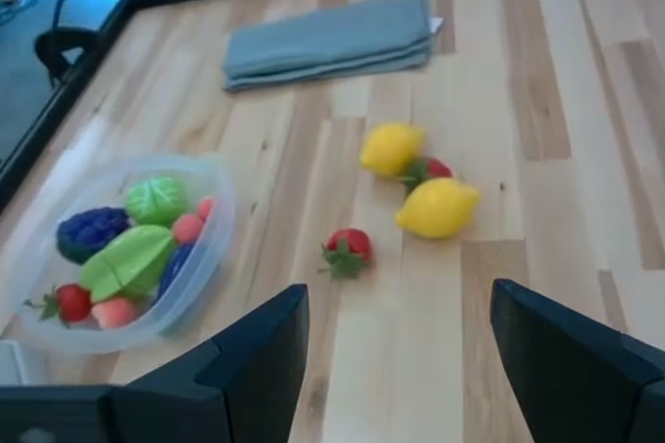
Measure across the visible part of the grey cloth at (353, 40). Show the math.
Physical size ≈ 23.2 cm
Endpoints: (224, 66), (428, 26)
Size in the image = √((428 - 224)² + (66 - 26)²) = 208 px
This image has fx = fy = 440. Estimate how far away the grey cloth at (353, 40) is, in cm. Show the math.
Depth = focal length × physical size / size in the image = 440 × 23.2 / 208 = 49.1 cm
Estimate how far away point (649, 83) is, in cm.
36.9
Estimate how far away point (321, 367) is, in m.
0.298
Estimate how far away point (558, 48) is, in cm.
41.8
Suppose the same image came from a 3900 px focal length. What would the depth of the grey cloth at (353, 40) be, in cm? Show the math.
Depth = focal length × physical size / size in the image = 3900 × 23.2 / 208 = 435.0 cm
